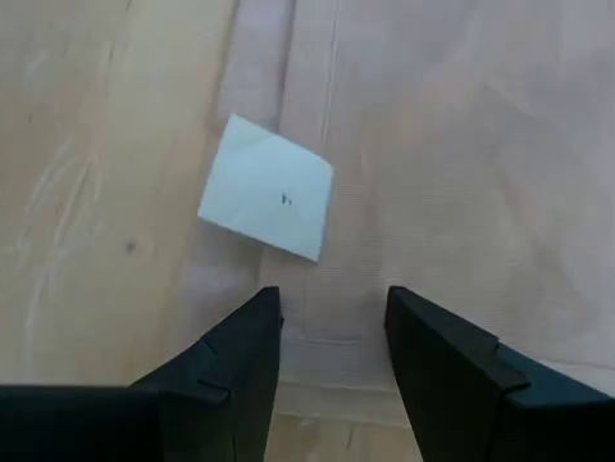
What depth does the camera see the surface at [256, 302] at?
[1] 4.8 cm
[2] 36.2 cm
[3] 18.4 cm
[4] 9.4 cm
[4] 9.4 cm
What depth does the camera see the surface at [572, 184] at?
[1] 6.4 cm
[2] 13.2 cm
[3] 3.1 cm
[2] 13.2 cm
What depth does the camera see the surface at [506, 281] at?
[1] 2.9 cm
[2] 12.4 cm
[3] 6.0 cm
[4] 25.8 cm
[2] 12.4 cm
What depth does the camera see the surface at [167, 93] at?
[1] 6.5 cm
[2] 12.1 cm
[2] 12.1 cm
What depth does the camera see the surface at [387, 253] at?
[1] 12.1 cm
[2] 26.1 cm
[1] 12.1 cm
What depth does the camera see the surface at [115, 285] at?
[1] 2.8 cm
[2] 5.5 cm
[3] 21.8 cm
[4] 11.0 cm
[4] 11.0 cm
